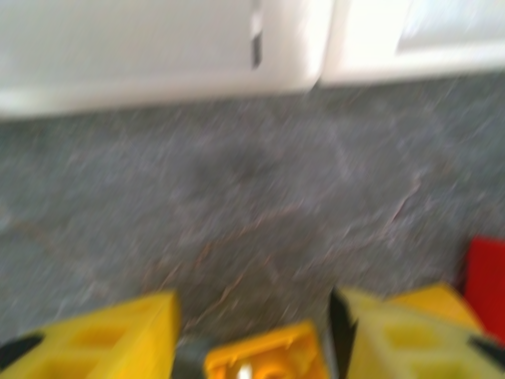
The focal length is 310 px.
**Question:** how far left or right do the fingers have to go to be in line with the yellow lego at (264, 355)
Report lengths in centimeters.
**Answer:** 0.4 centimeters to the right

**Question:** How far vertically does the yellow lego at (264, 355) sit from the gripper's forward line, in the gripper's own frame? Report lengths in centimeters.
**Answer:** 0.8 centimeters down

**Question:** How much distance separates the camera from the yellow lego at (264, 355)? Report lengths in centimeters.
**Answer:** 8.7 centimeters

